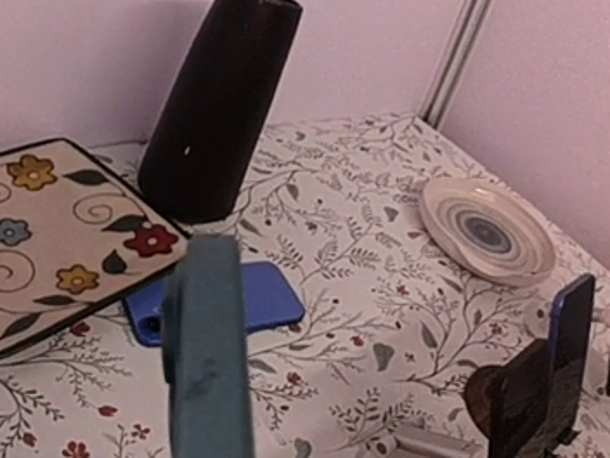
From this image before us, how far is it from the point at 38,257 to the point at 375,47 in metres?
0.55

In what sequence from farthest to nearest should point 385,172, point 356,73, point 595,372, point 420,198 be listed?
point 356,73
point 385,172
point 420,198
point 595,372

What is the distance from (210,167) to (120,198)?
0.296 feet

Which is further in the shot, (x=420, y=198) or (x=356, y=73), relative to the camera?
(x=356, y=73)

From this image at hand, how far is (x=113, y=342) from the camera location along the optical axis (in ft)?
1.34

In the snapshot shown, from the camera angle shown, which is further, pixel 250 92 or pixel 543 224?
pixel 543 224

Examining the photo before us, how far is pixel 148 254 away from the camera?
0.48 meters

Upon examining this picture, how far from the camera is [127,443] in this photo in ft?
1.15

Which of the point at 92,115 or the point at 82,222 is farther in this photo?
the point at 92,115

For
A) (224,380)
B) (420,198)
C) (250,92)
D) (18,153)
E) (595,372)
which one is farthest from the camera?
(420,198)

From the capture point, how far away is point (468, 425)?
1.502 ft

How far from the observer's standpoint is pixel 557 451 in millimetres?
460

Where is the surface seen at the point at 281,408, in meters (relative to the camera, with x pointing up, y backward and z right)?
(-0.130, -0.415, -0.015)

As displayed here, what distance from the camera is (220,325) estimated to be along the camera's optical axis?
0.07 m

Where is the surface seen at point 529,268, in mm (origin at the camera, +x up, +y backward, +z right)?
(-44, -666, 266)

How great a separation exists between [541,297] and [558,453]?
0.22 metres

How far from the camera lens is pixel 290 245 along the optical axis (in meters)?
0.57

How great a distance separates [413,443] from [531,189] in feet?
1.97

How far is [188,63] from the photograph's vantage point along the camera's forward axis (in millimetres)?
482

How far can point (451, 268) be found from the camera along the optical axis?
630mm

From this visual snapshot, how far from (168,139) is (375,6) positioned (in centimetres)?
39.3

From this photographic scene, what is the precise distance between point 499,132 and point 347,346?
1.843 feet

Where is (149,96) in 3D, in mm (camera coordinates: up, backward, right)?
(143, -605, -163)
